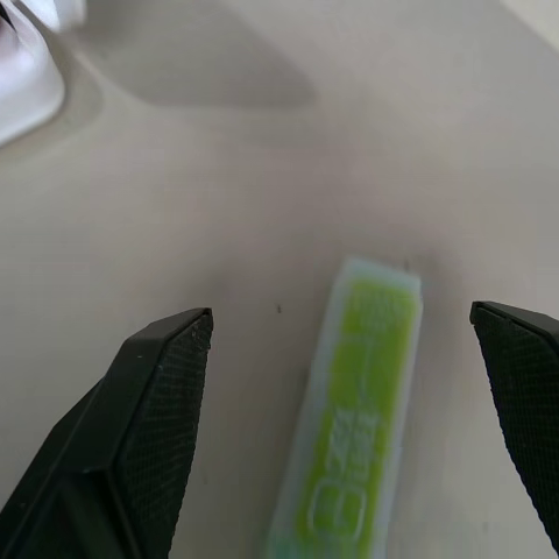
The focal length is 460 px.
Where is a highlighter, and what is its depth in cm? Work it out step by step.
Position in the image: (353, 412)
Edges: (302, 406), (403, 432)
Apparent size = sqrt((403 - 302)**2 + (432 - 406)**2) = 104 px
Physical size ~ 2.5 cm
Distance from the camera = focal length * physical size / apparent size = 460 * 2.5 / 104 = 11.1 cm
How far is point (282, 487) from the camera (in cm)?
10.1
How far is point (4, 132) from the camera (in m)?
0.131
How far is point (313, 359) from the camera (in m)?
0.115
